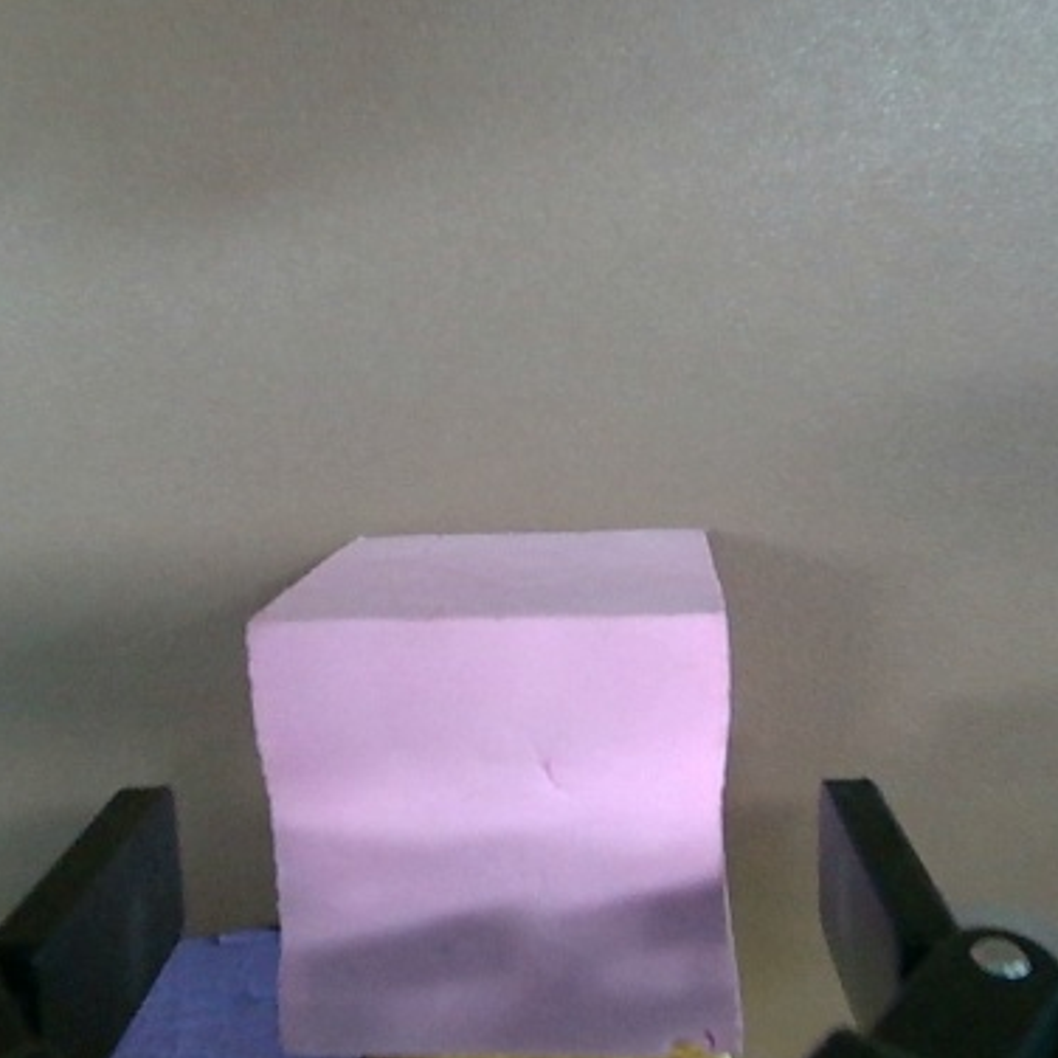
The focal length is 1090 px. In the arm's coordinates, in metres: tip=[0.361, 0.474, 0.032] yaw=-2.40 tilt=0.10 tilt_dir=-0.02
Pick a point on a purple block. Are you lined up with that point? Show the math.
Purple block: at (209, 1017)
Spot straight below the gripper: (503, 797)
Gap right in the picture ≈ -0.057 m
Gap up in the picture ≈ -0.052 m
Picture right, in the arm's axes = (cos(yaw), sin(yaw)) = (cos(-2.40), sin(-2.40)) = (-0.737, -0.675)
Picture up, in the arm's axes = (-sin(yaw), cos(yaw)) = (0.675, -0.737)
Move = gap right × picture right + gap up × picture up = -0.057 × (-0.737, -0.675) + (-0.052) × (0.675, -0.737) = (0.007, 0.077) m
New position = tip + move = (0.361, 0.474) + (0.007, 0.077) = (0.368, 0.551) m
Length of the move = √(0.007² + 0.077²) = 0.077 m
Lined up (within 0.02 m)? 0.077 ≥ 0.02, so no
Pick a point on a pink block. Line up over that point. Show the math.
Pink block: at (496, 713)
Spot straight below the gripper: (503, 797)
Gap right in the picture ≈ 0.003 m
Gap up in the picture ≈ 0.021 m
Picture right, in the arm's axes = (cos(yaw), sin(yaw)) = (cos(-2.40), sin(-2.40)) = (-0.737, -0.675)
Picture up, in the arm's axes = (-sin(yaw), cos(yaw)) = (0.675, -0.737)
Move = gap right × picture right + gap up × picture up = 0.003 × (-0.737, -0.675) + 0.021 × (0.675, -0.737) = (0.012, -0.018) m
New position = tip + move = (0.361, 0.474) + (0.012, -0.018) = (0.373, 0.456) m
Length of the move = √(0.012² + (-0.018)²) = 0.022 m
Lined up before the move (within 0.02 m)? 0.022 ≥ 0.02, so no
